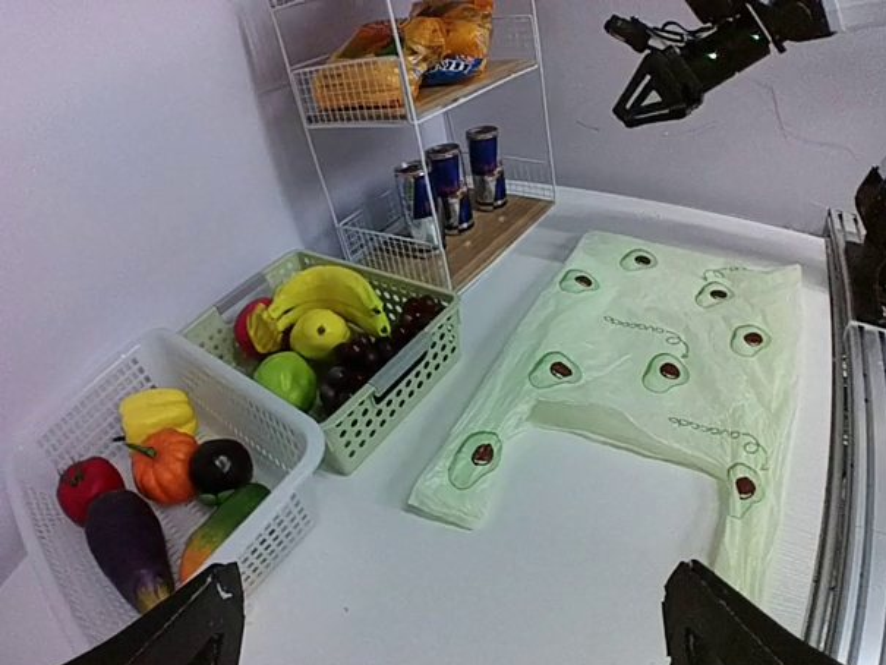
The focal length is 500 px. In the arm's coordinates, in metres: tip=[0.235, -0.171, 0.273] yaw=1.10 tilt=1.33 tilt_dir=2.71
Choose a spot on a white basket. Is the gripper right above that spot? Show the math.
White basket: pixel (295, 441)
Going straight down, the gripper lands: below the image
Error right in the image ≈ -0.163 m
Error up in the image ≈ 0.210 m
Image right, in the arm's axes = (cos(yaw), sin(yaw)) = (cos(1.10), sin(1.10)) = (0.454, 0.891)
Image up, in the arm's axes = (-sin(yaw), cos(yaw)) = (-0.891, 0.454)
Move = error right * image right + error up * image up = -0.163 * (0.454, 0.891) + 0.210 * (-0.891, 0.454) = (-0.261, -0.050) m
New position = tip + move = (0.235, -0.171) + (-0.261, -0.050) = (-0.026, -0.221) m
Length of the move = sqrt((-0.261)^2 + (-0.050)^2) = 0.266 m
Lined up (within 0.02 m)? 0.266 >= 0.02, so no
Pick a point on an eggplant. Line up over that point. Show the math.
Eggplant: pixel (129, 541)
Going straight down, the gripper lands: below the image
Error right in the image ≈ -0.320 m
Error up in the image ≈ 0.120 m
Image right, in the arm's axes = (cos(yaw), sin(yaw)) = (cos(1.10), sin(1.10)) = (0.454, 0.891)
Image up, in the arm's axes = (-sin(yaw), cos(yaw)) = (-0.891, 0.454)
Move = error right * image right + error up * image up = -0.320 * (0.454, 0.891) + 0.120 * (-0.891, 0.454) = (-0.252, -0.231) m
New position = tip + move = (0.235, -0.171) + (-0.252, -0.231) = (-0.017, -0.402) m
Length of the move = sqrt((-0.252)^2 + (-0.231)^2) = 0.342 m
Lined up before moving (within 0.02 m)? 0.342 >= 0.02, so no
